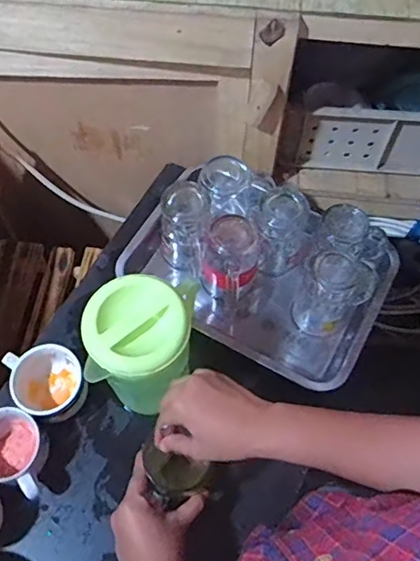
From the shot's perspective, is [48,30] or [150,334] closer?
[150,334]

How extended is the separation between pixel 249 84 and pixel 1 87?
0.378 metres

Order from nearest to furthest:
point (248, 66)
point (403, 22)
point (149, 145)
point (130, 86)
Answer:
1. point (403, 22)
2. point (248, 66)
3. point (130, 86)
4. point (149, 145)

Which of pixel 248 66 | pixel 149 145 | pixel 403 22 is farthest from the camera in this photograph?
pixel 149 145

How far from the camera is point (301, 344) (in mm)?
777

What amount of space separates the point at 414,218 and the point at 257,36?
48.3 cm

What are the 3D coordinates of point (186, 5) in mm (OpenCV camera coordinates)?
(-29, -331, 630)

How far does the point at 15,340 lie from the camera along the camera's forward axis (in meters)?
0.931

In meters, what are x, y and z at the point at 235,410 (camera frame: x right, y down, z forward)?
(0.023, 0.119, 0.501)

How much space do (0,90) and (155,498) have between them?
62.3 cm

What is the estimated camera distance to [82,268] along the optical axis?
0.945 meters

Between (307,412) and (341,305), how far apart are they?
0.218m

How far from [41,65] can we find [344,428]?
2.020 feet

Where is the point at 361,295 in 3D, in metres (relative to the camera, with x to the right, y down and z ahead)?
(0.210, 0.020, 0.754)

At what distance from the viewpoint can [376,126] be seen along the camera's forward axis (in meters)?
0.851

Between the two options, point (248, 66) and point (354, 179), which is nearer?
point (248, 66)

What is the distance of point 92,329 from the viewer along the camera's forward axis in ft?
1.764

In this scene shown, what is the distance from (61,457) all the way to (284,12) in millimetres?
606

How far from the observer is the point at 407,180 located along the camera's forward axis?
92.5cm

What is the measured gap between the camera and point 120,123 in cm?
84.9

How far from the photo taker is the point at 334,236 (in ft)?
2.283

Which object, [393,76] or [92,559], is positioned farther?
[393,76]

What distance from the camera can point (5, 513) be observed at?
0.636 m
